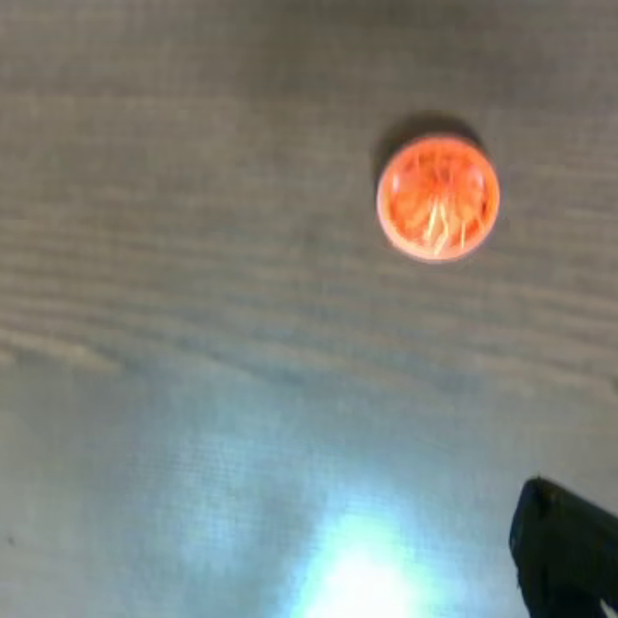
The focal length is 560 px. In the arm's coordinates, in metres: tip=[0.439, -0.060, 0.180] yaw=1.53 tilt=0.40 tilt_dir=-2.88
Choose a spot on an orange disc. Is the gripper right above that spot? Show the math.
Orange disc: pixel (438, 182)
Spot straight below the gripper: (284, 348)
Gap right in the image ~ 0.067 m
Gap up in the image ~ 0.078 m
Image right, in the arm's axes = (cos(yaw), sin(yaw)) = (cos(1.53), sin(1.53)) = (0.041, 0.999)
Image up, in the arm's axes = (-sin(yaw), cos(yaw)) = (-0.999, 0.041)
Move = gap right * image right + gap up * image up = 0.067 * (0.041, 0.999) + 0.078 * (-0.999, 0.041) = (-0.075, 0.070) m
New position = tip + move = (0.439, -0.060) + (-0.075, 0.070) = (0.364, 0.010) m
Length of the move = sqrt((-0.075)**2 + 0.070**2) = 0.103 m
Lined up (within 0.02 m)? 0.103 >= 0.02, so no
